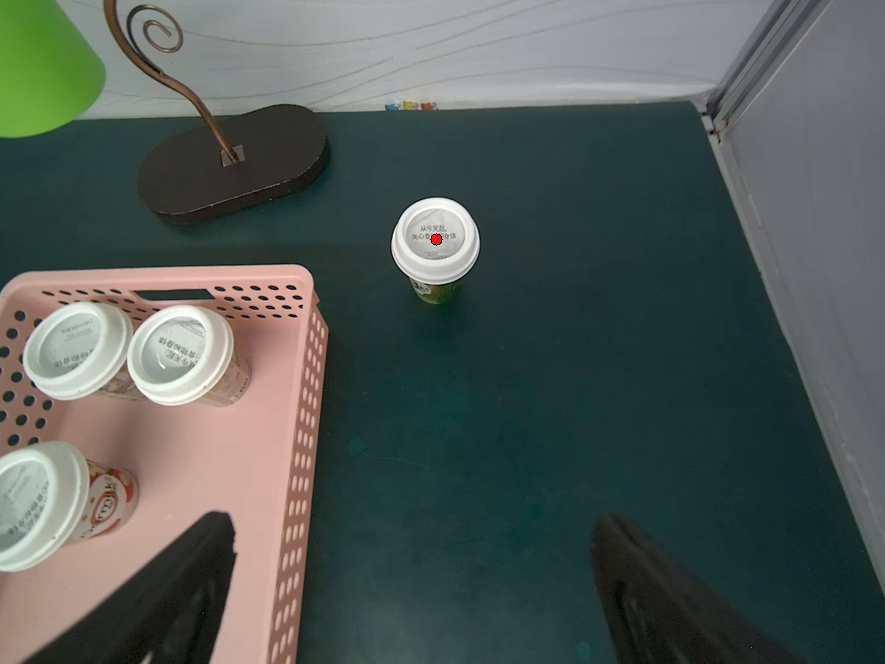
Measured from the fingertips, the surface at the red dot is 243mm away.
